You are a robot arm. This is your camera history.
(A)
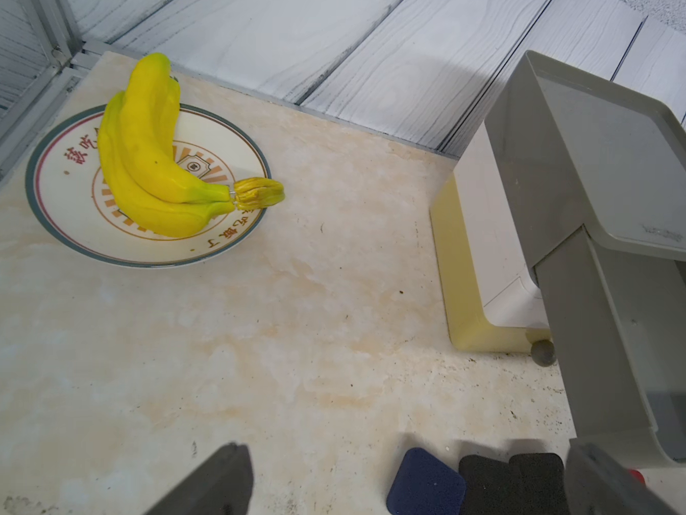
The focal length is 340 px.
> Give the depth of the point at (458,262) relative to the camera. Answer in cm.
The point at (458,262) sits about 36.9 cm away.
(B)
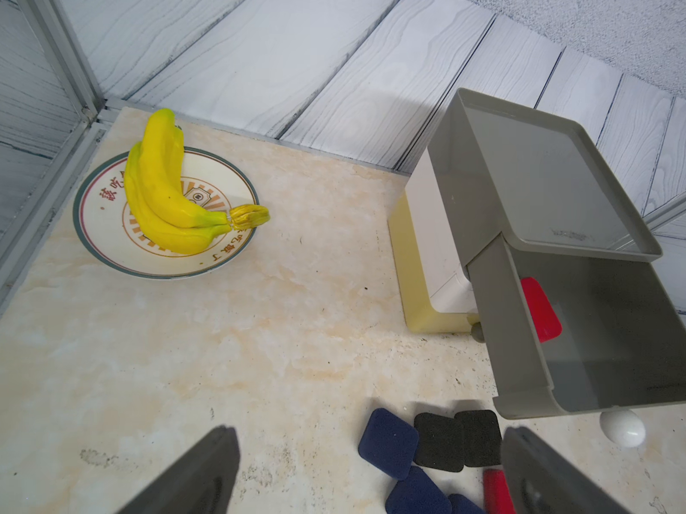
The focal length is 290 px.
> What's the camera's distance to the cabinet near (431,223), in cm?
Roughly 35.6 cm.
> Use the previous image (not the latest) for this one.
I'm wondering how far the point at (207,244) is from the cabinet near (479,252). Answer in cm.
Estimated: 26.8 cm.
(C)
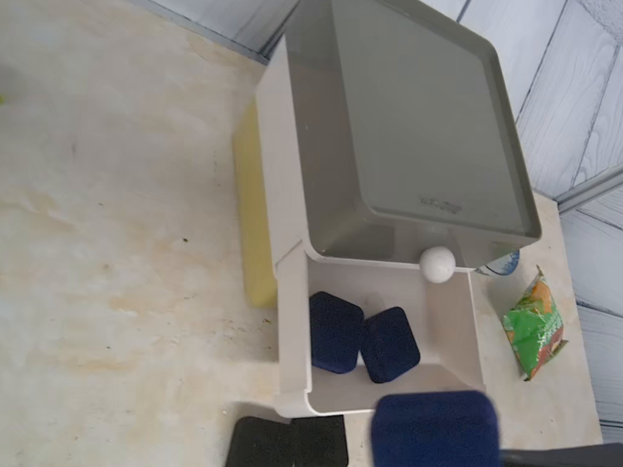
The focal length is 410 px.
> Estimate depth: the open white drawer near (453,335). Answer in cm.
Around 39.5 cm.
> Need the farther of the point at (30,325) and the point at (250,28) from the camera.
The point at (250,28), it's more distant.
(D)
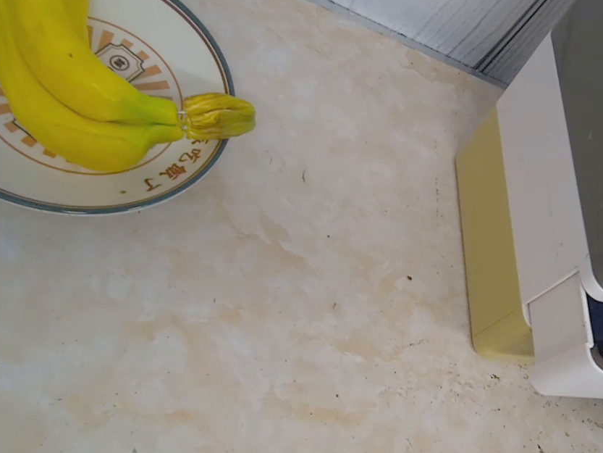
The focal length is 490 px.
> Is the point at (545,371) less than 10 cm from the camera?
no
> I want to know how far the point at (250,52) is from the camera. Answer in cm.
Estimated at 45.9 cm.
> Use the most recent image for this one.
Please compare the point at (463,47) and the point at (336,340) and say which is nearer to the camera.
The point at (336,340) is nearer the lens.
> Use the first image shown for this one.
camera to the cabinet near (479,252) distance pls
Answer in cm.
33.1 cm from the camera.
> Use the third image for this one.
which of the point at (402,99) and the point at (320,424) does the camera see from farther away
That's the point at (320,424).
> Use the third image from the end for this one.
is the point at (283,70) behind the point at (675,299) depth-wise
no
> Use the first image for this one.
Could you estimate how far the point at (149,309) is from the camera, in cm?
Its depth is about 32.8 cm.
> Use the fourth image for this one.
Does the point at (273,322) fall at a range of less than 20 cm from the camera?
no
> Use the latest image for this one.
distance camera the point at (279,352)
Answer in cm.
Estimated at 34.9 cm.
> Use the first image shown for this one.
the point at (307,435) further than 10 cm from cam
yes
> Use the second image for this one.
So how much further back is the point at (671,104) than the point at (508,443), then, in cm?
41.2 cm more distance.
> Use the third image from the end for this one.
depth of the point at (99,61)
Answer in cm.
Its depth is about 43.0 cm.
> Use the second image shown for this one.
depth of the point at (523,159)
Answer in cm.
Estimated at 29.9 cm.
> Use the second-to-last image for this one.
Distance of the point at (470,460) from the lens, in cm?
Depth: 14.6 cm.
